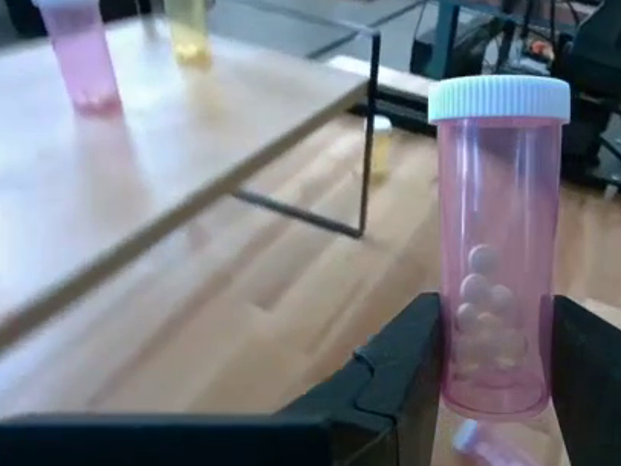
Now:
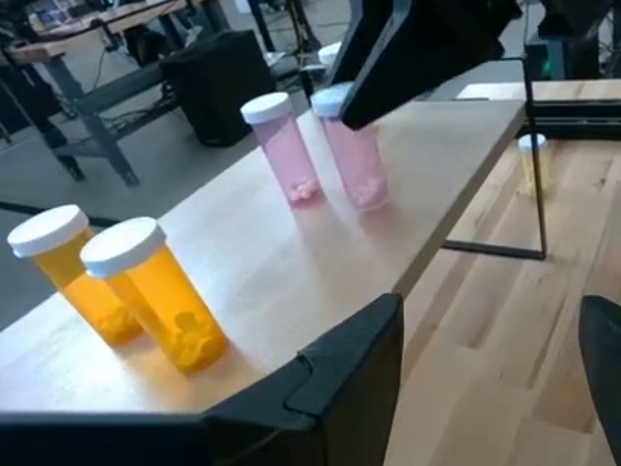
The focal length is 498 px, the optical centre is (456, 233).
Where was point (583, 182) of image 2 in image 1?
[418, 176]
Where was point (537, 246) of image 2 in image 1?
[355, 224]
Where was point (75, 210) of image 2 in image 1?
out of view
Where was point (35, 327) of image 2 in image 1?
out of view
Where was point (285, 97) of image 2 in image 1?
out of view
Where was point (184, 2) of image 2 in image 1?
out of view
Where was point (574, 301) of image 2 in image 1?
[374, 281]
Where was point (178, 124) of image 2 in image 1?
out of view
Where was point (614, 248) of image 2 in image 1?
[427, 241]
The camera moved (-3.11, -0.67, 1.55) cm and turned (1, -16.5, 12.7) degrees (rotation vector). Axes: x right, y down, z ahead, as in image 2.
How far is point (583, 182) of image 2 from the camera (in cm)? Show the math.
Match in image 1: (418, 176)
Lens distortion: small
With the camera's turn undone = (418, 176) rotated by (-1, 16.5, -12.7) degrees = (551, 178)
Parallax in x = 551 - 583 = -32 px
Pixels from centre = 551 - 456 = 95 px
Depth = (focal length × move right - pixels from centre × move ahead) / parallax = (498 × (-3.11) - 95 × 1.55) / (-32) = (-1548.78 - 147.25) / (-32) = -1696.03 / (-32) = 53.0 cm
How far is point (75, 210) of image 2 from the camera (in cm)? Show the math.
Match in image 1: out of view, so can't triangulate
Estimated depth ≈ 20.2 cm
